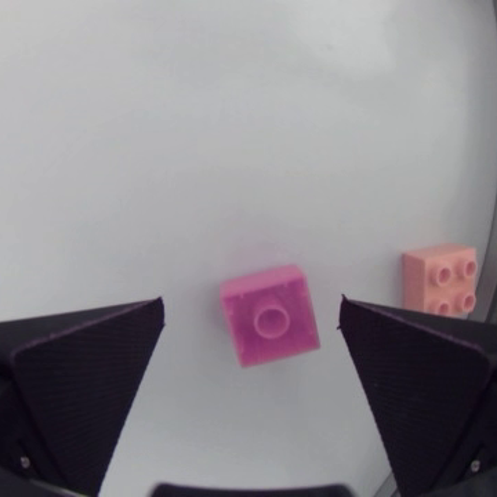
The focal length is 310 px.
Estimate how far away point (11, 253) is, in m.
0.12
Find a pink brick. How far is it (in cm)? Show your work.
Position in the image: (265, 297)
Endpoints: (228, 326), (311, 305)
Size in pixels = √((311 - 228)² + (326 - 305)²) = 86 px
Actual size ≈ 3.2 cm
Distance from the camera = focal length · actual size / size in pixels = 310 · 3.2 / 86 = 11.5 cm
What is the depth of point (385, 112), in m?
0.13
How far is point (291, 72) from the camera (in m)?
0.12
